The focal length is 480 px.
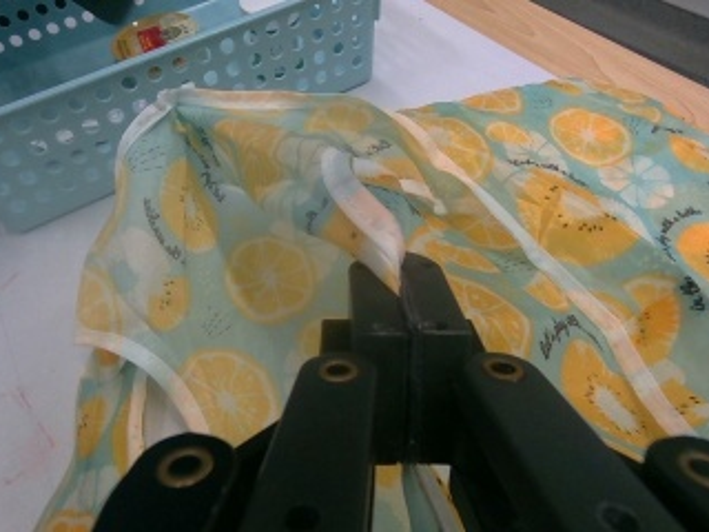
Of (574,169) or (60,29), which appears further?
(60,29)

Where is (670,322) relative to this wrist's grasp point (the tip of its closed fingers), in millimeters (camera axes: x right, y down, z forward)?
(143, 21, 117)

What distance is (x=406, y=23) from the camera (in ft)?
1.332

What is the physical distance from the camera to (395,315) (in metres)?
0.088

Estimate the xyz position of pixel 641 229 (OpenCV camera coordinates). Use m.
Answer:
(0.162, -0.021, 0.273)

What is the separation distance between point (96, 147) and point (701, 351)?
1.110ft

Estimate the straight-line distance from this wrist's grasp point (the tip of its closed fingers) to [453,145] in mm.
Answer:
204

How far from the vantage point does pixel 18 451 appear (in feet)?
0.736

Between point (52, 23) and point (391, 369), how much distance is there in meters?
0.464

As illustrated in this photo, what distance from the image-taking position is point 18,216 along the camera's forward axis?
28.8 centimetres

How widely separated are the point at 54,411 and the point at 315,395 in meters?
0.227

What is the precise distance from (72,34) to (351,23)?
10.27 inches

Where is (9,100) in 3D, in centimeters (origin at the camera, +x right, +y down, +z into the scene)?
(-27.6, -13.2, 37.8)

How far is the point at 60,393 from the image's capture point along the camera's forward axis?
23.9 centimetres

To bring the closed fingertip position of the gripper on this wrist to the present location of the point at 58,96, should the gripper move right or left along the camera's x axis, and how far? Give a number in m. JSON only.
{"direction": "left", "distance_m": 0.163}

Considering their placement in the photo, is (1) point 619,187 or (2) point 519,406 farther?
(1) point 619,187

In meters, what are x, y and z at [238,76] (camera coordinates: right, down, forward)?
(-0.073, -0.118, 0.298)

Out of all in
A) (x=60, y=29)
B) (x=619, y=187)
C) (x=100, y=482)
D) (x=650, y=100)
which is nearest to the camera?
(x=100, y=482)

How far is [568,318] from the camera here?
214mm

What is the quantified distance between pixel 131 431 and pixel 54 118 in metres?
0.172

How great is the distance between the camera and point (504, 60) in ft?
1.214

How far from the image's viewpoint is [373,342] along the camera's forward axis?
0.265ft

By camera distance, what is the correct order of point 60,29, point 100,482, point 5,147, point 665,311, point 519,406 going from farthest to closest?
point 60,29 > point 5,147 > point 665,311 > point 100,482 > point 519,406

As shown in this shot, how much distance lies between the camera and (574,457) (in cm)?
5.5

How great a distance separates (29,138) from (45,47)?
0.672 feet

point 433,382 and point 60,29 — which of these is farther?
point 60,29

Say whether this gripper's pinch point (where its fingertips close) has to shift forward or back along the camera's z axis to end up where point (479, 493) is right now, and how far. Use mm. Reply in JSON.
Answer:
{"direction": "back", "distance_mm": 43}
